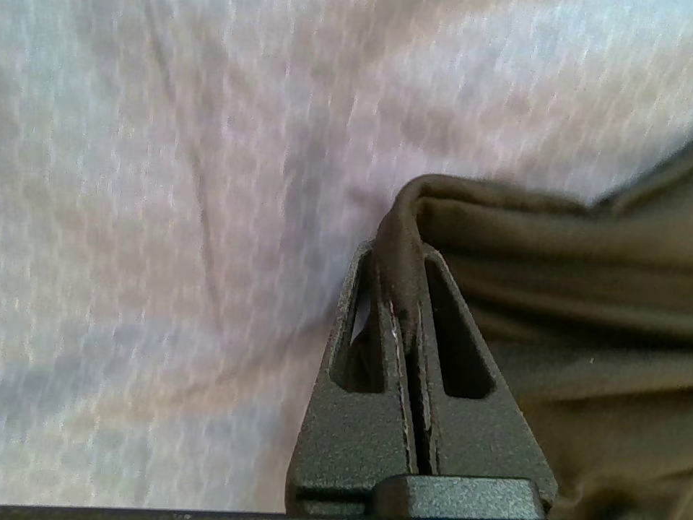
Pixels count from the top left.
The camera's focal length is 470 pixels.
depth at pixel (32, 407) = 112 mm
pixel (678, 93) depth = 127 mm
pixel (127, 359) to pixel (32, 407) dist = 25 mm
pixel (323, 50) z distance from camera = 115 mm
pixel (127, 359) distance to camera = 114 mm
